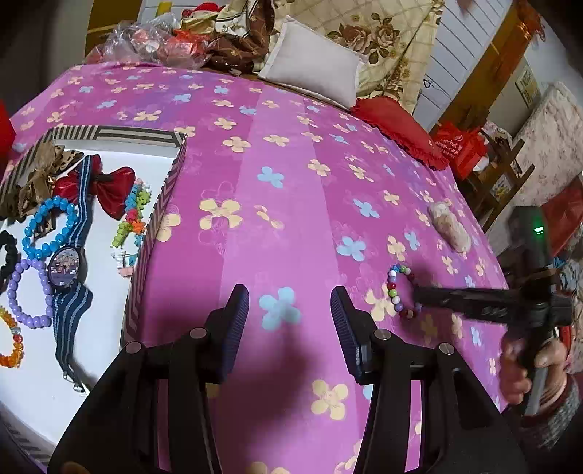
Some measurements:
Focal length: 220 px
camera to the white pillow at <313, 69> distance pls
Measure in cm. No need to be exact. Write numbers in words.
sixty-seven centimetres
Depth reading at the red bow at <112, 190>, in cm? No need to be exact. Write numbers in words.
sixteen centimetres
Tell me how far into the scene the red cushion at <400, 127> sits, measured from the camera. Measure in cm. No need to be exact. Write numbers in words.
sixty-four centimetres
